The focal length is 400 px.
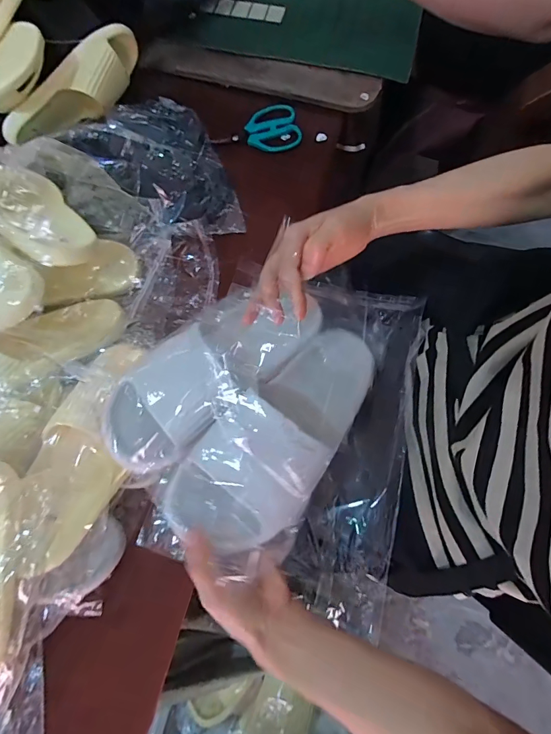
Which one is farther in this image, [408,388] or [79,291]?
[79,291]

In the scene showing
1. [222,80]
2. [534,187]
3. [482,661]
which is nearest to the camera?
[534,187]

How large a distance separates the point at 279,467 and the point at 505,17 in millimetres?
647

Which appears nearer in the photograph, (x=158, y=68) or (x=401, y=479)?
(x=401, y=479)

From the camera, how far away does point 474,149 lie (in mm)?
722

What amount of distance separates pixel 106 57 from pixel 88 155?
0.516 ft

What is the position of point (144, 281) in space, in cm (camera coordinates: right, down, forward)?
(-16.0, -11.3, 49.2)

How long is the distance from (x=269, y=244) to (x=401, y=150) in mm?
421

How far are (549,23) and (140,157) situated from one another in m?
0.576

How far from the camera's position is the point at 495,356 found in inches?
13.83

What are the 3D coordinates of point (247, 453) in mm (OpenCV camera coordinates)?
(-22, 70, 354)

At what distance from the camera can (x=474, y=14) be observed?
47.4 cm

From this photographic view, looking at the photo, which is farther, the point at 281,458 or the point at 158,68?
the point at 158,68

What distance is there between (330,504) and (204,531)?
166 millimetres

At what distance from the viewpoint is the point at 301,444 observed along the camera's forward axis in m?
0.369

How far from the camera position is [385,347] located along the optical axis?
0.510 m

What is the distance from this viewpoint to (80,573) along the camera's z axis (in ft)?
1.554

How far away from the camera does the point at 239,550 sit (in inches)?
14.10

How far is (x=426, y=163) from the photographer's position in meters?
0.787

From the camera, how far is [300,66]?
608 millimetres

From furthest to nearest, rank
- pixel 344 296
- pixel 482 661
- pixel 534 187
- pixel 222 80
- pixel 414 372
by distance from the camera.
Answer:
pixel 482 661 > pixel 222 80 > pixel 344 296 > pixel 414 372 > pixel 534 187

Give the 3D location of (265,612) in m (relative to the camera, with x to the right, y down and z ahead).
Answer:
(-0.006, 0.204, 0.365)

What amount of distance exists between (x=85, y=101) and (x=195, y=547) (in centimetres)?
63.7
